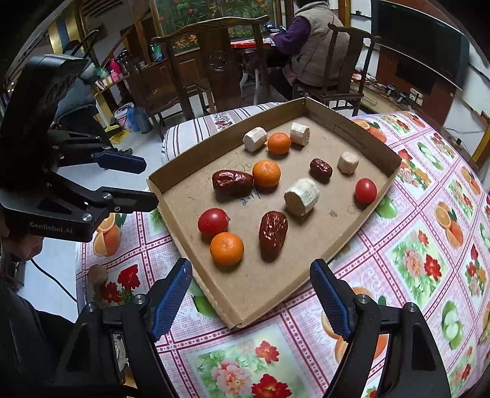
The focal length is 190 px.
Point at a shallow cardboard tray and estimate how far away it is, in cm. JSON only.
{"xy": [242, 294], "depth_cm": 17.4}
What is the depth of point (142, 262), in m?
0.196
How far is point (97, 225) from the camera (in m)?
0.095
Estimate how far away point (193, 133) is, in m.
0.583
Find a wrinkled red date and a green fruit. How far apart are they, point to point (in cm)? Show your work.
Wrinkled red date: at (227, 181), depth ≈ 21.1 cm
Green fruit: at (386, 210), depth ≈ 20.9 cm
Offset across the image ≈ 21.5 cm
Depth offset = 21.1 - 20.9 = 0.2 cm
Total distance = √(offset across the image² + depth offset²) = √(21.5² + 0.2²) = 21.5 cm
